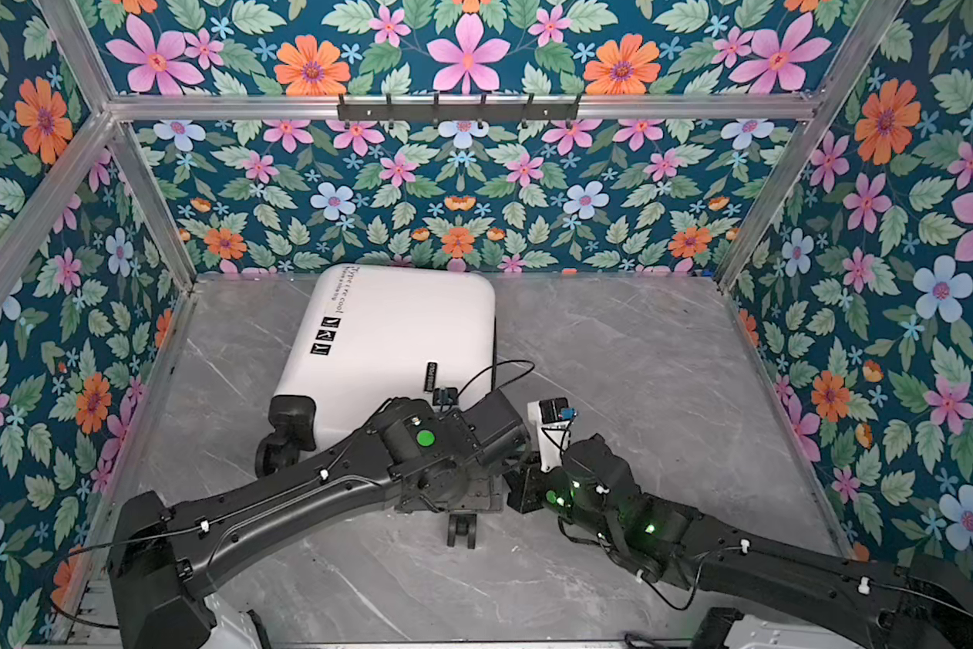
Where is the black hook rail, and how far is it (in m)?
(389, 113), 0.935 m
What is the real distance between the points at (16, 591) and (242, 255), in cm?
70.1
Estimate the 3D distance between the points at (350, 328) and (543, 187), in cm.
47.9
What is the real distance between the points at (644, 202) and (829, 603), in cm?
81.1
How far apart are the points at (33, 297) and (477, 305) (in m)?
0.656
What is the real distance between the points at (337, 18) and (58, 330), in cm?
64.0
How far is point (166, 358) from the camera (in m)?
1.136
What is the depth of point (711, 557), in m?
0.554
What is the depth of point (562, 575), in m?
0.840
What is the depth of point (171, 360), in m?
1.106
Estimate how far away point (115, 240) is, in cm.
101.5
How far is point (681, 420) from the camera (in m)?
1.006
